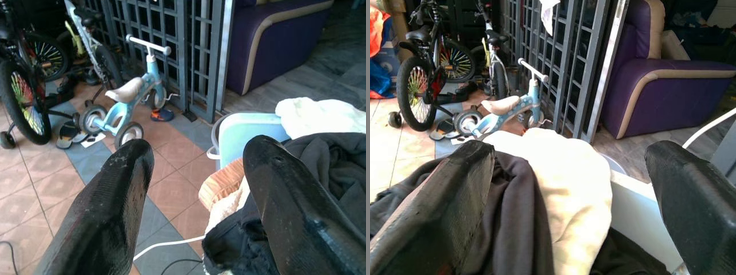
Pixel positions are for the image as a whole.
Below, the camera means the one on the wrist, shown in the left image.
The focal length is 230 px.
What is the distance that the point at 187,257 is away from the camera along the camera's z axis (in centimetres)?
84.8

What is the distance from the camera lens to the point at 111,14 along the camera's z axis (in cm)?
162.6

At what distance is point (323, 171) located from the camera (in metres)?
0.21

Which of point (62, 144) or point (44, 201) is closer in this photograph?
point (44, 201)

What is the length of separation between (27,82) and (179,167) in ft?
3.00

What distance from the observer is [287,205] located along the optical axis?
0.212 feet

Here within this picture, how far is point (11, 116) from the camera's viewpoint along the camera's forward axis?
3.338 ft

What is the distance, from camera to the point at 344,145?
0.764 feet

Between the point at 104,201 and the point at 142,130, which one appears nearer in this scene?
the point at 104,201

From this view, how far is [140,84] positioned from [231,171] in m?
1.04

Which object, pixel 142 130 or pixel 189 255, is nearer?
pixel 189 255

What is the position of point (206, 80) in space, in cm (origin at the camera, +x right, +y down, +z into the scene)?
(11.3, -31.7, 128.2)

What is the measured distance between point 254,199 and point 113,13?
185.7 cm

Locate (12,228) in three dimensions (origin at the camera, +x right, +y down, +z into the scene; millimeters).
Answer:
(-697, 365, 931)

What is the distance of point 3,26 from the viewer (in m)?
1.16

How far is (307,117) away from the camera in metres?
0.33

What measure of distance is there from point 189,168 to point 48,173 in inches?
27.22

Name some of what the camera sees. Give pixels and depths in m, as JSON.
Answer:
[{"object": "black garment", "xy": [320, 166], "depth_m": 0.212}]
